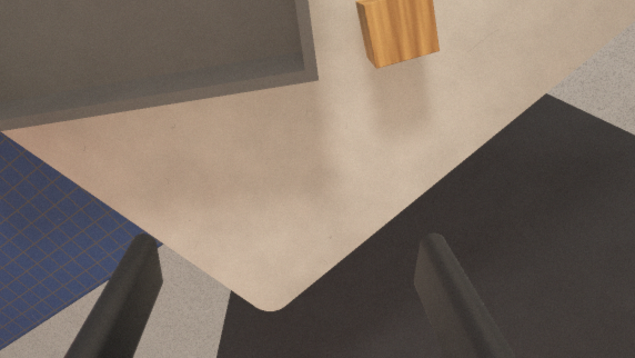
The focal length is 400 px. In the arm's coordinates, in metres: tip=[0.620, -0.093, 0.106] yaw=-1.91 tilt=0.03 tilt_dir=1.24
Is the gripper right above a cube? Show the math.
Cube: pixel (399, 25)
Where the gripper would land: (293, 108)
Error right in the picture ≈ 0.054 m
Error up in the picture ≈ 0.055 m
Picture right, in the arm's axes = (cos(yaw), sin(yaw)) = (cos(-1.91), sin(-1.91)) = (-0.333, -0.943)
Picture up, in the arm's axes = (-sin(yaw), cos(yaw)) = (0.943, -0.333)
Move = error right * picture right + error up * picture up = 0.054 * (-0.333, -0.943) + 0.055 * (0.943, -0.333) = (0.034, -0.069) m
Goal = tip + move = (0.620, -0.093) + (0.034, -0.069) = (0.654, -0.162) m
Length of the move = sqrt(0.034^2 + (-0.069)^2) = 0.077 m
Lined up (within 0.02 m)? 0.077 >= 0.02, so no
